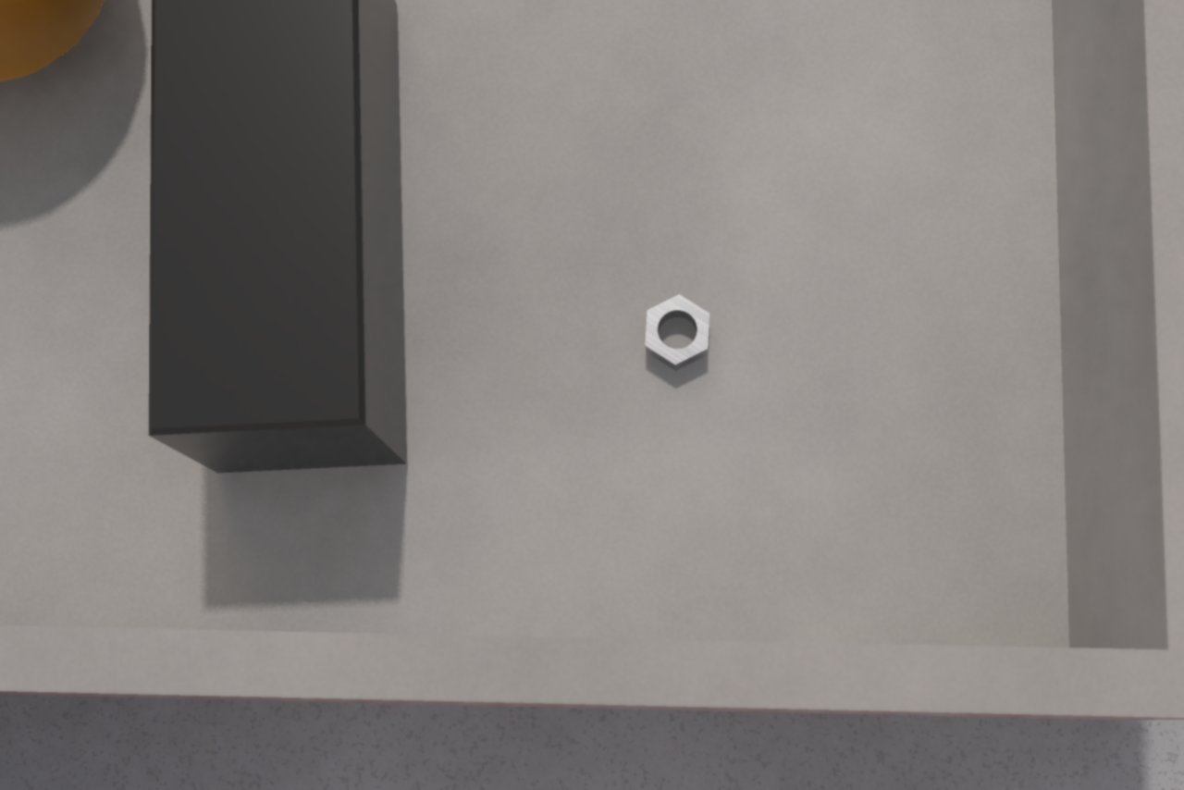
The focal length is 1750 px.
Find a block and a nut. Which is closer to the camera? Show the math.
Block: at (277, 234), depth ~ 32.1 cm
Nut: at (670, 312), depth ~ 36.0 cm
Compare the depths: 32.1 < 36.0
Answer: block
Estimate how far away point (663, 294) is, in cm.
36.7
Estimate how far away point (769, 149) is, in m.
0.37
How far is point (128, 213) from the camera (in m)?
0.38
